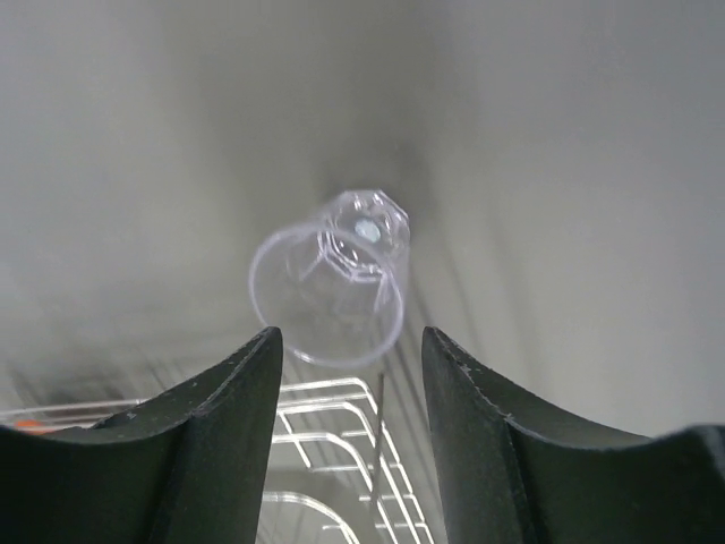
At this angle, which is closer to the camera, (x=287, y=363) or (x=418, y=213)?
(x=418, y=213)

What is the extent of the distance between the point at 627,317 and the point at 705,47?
0.390 feet

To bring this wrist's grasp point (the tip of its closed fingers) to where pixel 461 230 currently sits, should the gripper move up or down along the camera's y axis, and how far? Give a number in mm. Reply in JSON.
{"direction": "up", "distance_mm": 42}

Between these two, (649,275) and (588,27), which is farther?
(649,275)

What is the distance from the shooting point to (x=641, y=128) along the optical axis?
17.8 centimetres

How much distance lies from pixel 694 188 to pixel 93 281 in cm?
34.5

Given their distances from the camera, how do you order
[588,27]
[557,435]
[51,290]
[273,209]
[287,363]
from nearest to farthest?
[557,435]
[588,27]
[273,209]
[287,363]
[51,290]

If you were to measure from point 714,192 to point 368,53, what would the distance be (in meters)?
0.156

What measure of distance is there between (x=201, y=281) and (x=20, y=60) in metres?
0.150

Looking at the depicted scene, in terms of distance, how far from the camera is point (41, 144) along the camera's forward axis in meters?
0.257

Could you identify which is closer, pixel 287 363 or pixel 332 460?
pixel 287 363

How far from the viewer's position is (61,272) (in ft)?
0.998

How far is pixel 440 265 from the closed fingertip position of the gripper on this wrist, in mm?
95

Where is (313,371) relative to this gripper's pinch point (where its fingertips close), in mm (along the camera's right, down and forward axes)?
(-28, 41, 137)

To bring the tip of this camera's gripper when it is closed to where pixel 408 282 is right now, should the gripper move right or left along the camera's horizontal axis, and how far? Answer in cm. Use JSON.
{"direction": "right", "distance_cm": 2.8}

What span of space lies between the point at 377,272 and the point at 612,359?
0.131 m

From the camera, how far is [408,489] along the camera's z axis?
12.54 inches

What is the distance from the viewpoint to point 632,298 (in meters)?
0.212

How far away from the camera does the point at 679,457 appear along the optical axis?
3.5 centimetres

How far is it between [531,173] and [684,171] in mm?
60

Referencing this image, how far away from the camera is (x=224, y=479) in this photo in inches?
3.25

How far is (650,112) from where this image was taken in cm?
17.5

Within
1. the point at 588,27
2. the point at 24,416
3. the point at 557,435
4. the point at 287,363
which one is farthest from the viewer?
the point at 24,416

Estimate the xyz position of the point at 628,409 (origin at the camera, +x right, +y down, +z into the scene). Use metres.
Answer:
(0.146, 0.074, 0.242)

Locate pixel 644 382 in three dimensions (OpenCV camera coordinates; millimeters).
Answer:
(149, 56, 232)

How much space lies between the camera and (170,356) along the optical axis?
316mm

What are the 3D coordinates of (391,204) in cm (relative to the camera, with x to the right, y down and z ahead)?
(1.4, -3.5, 22.0)
